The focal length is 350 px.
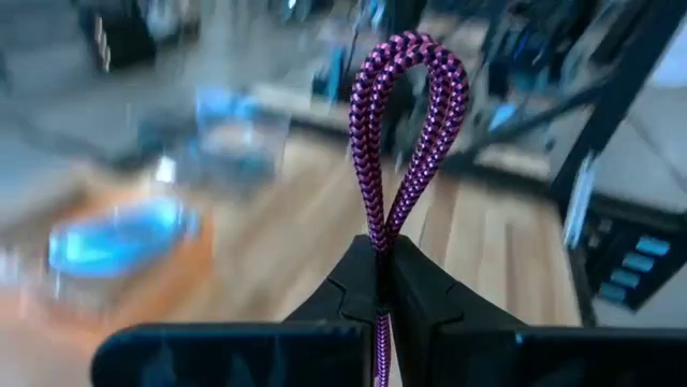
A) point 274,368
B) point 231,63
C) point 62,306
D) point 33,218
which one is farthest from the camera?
point 231,63

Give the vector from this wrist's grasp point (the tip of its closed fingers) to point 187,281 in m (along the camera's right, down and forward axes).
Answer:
(-0.209, 0.087, 0.324)

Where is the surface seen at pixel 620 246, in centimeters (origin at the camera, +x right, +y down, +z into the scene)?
(53.4, 9.7, 66.8)

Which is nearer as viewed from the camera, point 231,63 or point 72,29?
point 72,29

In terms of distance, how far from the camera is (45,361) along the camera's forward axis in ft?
1.121

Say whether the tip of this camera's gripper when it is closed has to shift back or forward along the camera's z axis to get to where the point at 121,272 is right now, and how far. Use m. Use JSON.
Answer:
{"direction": "forward", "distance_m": 0.278}

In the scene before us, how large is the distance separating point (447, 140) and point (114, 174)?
65.4 cm

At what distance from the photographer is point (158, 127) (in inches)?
26.40

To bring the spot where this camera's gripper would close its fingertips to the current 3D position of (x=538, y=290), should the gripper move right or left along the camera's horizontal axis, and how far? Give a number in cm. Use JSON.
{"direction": "right", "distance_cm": 26.6}

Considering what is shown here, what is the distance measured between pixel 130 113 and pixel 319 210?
273.7cm

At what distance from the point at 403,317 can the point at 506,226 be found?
1.974ft

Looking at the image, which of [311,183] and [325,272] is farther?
[311,183]

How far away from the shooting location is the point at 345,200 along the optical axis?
1.998 feet

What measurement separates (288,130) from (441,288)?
756mm

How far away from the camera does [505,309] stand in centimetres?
46.3

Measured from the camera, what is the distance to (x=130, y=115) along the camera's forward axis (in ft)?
8.684

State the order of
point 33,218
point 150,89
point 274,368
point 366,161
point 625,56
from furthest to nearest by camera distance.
point 150,89
point 625,56
point 33,218
point 366,161
point 274,368

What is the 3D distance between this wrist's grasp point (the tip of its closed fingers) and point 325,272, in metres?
0.377

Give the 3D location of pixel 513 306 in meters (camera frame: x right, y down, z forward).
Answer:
(0.227, 0.149, 0.467)

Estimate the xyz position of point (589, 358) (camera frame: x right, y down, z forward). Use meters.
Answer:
(0.025, 0.017, 0.035)

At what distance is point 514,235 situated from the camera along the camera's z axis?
1.945 feet

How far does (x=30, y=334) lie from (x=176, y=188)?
27.7 cm

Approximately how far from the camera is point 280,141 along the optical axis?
75.0 centimetres

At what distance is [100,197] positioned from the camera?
0.500 meters

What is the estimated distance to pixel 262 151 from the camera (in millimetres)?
708

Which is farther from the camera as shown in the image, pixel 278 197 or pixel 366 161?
pixel 278 197

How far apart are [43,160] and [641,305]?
9.264 feet
